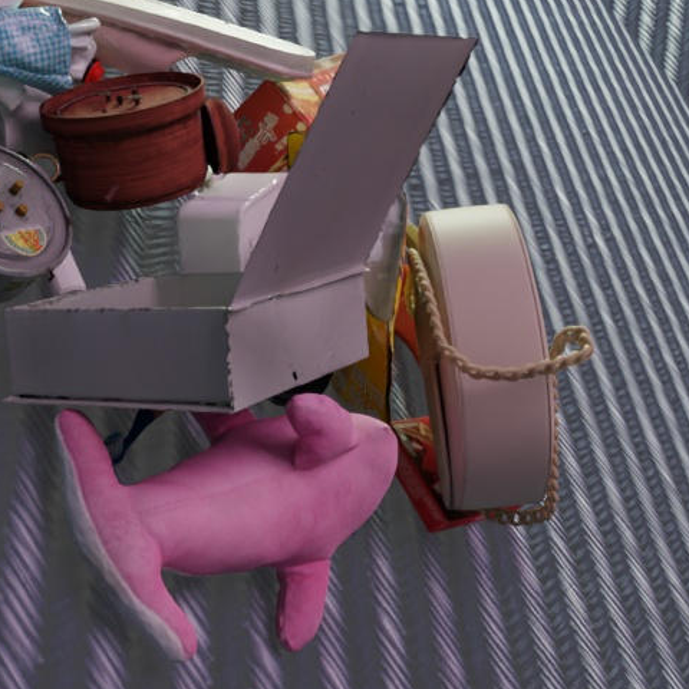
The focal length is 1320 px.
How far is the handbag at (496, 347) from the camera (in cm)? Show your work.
Edge pixels: (504, 205), (490, 518)
Real span across the view ≈ 22.7 cm
Span in the image = √((504 − 490)² + (518 − 205)²) = 313 px
Distance from the camera = focal length × real span / span in the image = 1320 × 22.7 / 313 = 95.7 cm
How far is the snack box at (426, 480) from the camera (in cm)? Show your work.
Edge pixels: (395, 421), (457, 528)
Real span across the view ≈ 9.9 cm
Span in the image = √((457 − 395)² + (528 − 421)²) = 124 px
Distance from the camera = focal length × real span / span in the image = 1320 × 9.9 / 124 = 105.4 cm
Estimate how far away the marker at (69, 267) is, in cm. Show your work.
Edge pixels: (39, 152), (68, 294)
Real span across the view ≈ 9.8 cm
Span in the image = √((68 − 39)² + (294 − 152)²) = 145 px
Distance from the camera = focal length × real span / span in the image = 1320 × 9.8 / 145 = 89.2 cm
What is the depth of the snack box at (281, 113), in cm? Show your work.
Edge pixels: (341, 54), (235, 170)
Real span across the view ≈ 14.0 cm
Span in the image = √((341 − 235)² + (170 − 54)²) = 157 px
Distance from the camera = focal length × real span / span in the image = 1320 × 14.0 / 157 = 117.7 cm
